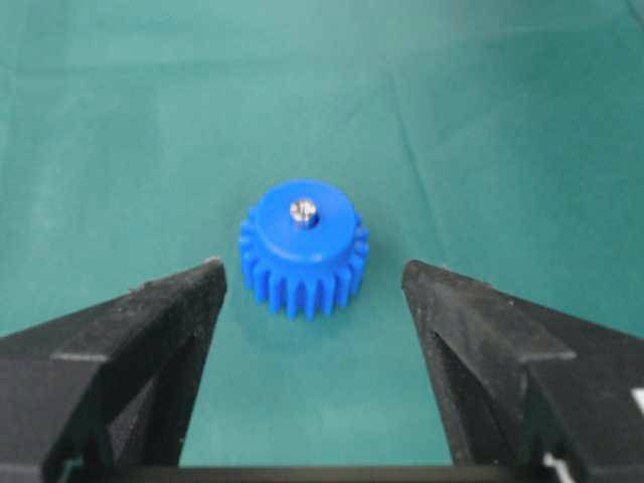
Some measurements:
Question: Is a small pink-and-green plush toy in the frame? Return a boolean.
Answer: false

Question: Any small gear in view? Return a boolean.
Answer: true

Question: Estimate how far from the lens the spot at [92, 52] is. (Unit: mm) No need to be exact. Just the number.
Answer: 432

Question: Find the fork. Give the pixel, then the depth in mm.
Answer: not found

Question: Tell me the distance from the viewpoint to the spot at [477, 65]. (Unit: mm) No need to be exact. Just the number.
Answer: 446

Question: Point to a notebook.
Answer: not visible

